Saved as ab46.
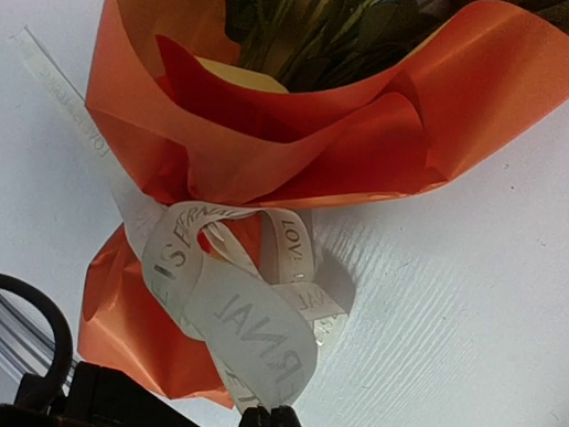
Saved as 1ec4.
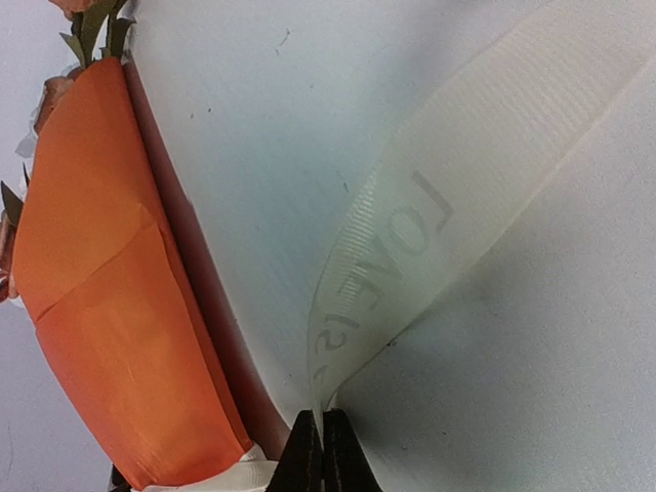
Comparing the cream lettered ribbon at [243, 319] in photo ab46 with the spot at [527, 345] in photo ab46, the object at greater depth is the spot at [527, 345] in photo ab46.
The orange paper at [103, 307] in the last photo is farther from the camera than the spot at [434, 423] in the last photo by 7 cm.
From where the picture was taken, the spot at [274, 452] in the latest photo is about 7 cm away.
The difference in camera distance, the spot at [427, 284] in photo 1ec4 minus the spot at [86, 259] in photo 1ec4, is -7 cm.
